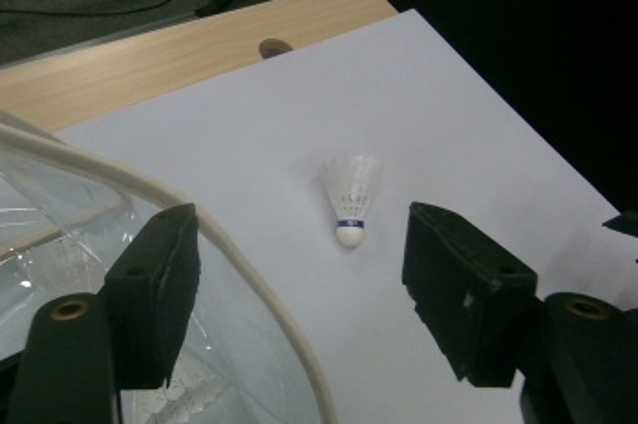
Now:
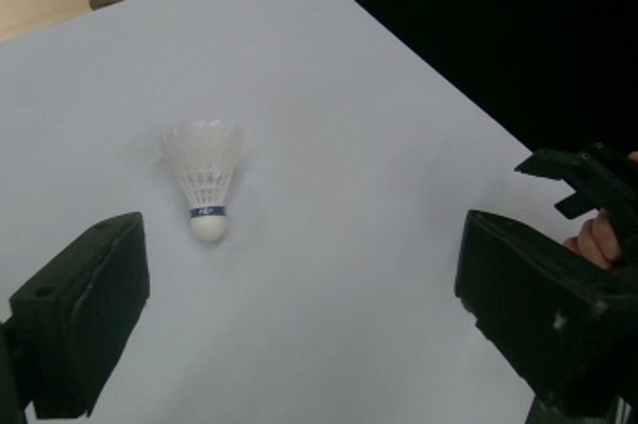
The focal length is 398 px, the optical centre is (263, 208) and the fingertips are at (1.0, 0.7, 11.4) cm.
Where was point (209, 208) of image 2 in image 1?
[354, 221]
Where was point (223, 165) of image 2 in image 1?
[367, 190]
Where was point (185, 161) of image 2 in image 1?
[341, 185]
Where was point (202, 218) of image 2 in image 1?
[346, 228]
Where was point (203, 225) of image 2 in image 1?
[347, 233]
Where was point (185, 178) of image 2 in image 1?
[339, 197]
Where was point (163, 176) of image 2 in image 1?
[315, 191]
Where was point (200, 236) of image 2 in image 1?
[343, 241]
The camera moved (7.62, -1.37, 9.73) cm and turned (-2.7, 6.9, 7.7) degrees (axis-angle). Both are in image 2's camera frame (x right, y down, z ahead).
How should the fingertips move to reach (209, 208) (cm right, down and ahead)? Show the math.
In image 1: (354, 221)
Lens distortion: small
Corrected for the turn = (354, 221) rotated by (2.7, -6.9, -7.7) degrees = (304, 193)
Disparity in x = 304 − 209 = 95 px
Pixels from centre = 304 − 263 = 41 px
Depth = (focal length × move right − pixels from centre × move ahead) / disparity = (398 × 7.62 − 41 × 9.73) / 95 = (3032.76 − 398.93) / 95 = 2633.83 / 95 = 27.7 cm
Right of the camera = (x − centre x) × depth / focal length = (209 − 263) × 27.7 / 398 = -3.8 cm
Down from the camera = (y − centre y) × depth / focal length = (208 − 208) × 27.7 / 398 = 0.0 cm
From the fingertips = (right, down, depth) − fingertips = (-3.8, 0.0, 27.7) − (1.0, 0.7, 11.4) = (-4.8, -0.7, 16.3) cm
Between the fingers? no
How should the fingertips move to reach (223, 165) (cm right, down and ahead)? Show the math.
In image 1: (367, 190)
Lens distortion: small
Corrected for the turn = (367, 190) rotated by (2.7, -6.9, -7.7) degrees = (313, 161)
Disparity in x = 313 − 223 = 90 px
Pixels from centre = 313 − 263 = 50 px
Depth = (focal length × move right − pixels from centre × move ahead) / disparity = (398 × 7.62 − 50 × 9.73) / 90 = (3032.76 − 486.5) / 90 = 2546.26 / 90 = 28.3 cm
Right of the camera = (x − centre x) × depth / focal length = (223 − 263) × 28.3 / 398 = -2.8 cm
Down from the camera = (y − centre y) × depth / focal length = (165 − 208) × 28.3 / 398 = -3.1 cm
From the fingertips = (right, down, depth) − fingertips = (-2.8, -3.1, 28.3) − (1.0, 0.7, 11.4) = (-3.8, -3.8, 16.9) cm
Between the fingers? no
